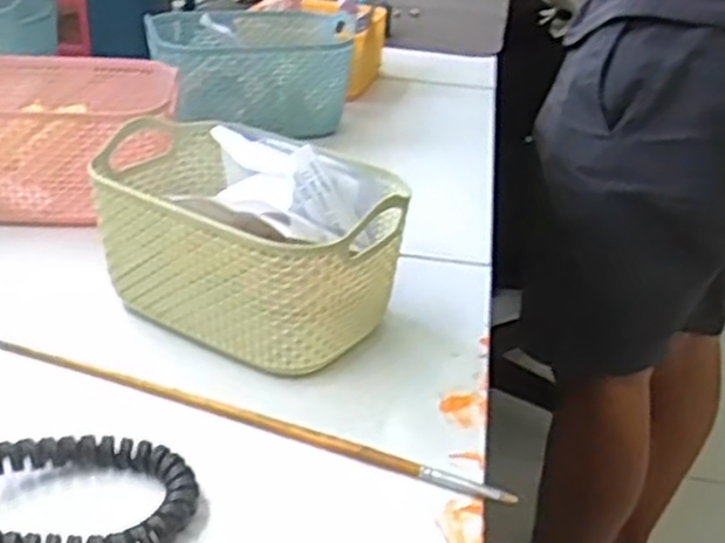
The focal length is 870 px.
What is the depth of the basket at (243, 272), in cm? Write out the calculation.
Edge pixels: (89, 181), (399, 256)
Actual size across the line of sight ~ 18.0 cm
Size in pixels = sqrt((399 - 89)**2 + (256 - 181)**2) = 319 px
Distance from the camera = focal length * actual size / size in pixels = 870 * 18.0 / 319 = 49.1 cm
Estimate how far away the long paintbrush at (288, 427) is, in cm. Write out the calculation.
Edge pixels: (0, 341), (518, 503)
Actual size across the line of sight ~ 26.3 cm
Size in pixels = sqrt((518 - 0)**2 + (503 - 341)**2) = 543 px
Distance from the camera = focal length * actual size / size in pixels = 870 * 26.3 / 543 = 42.1 cm
